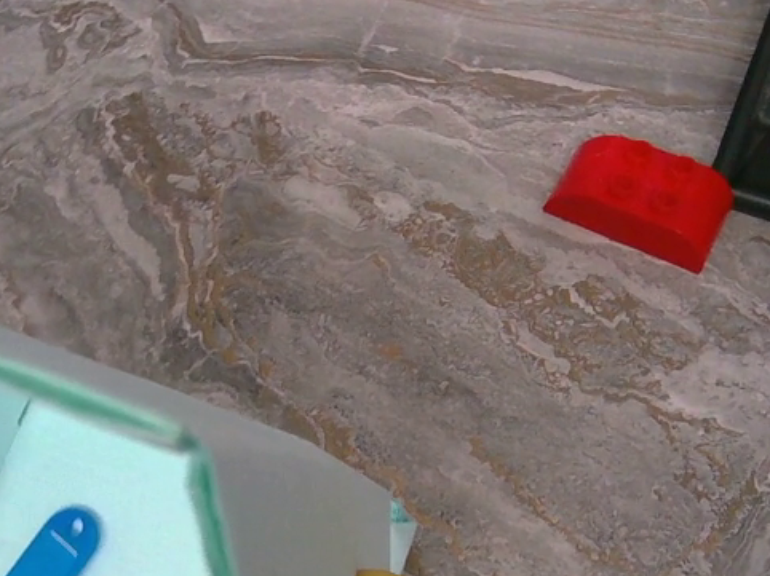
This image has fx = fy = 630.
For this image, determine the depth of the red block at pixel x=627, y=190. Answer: ~228 mm
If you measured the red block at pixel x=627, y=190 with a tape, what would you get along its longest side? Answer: ~59 mm
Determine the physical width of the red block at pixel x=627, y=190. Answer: ~36 mm
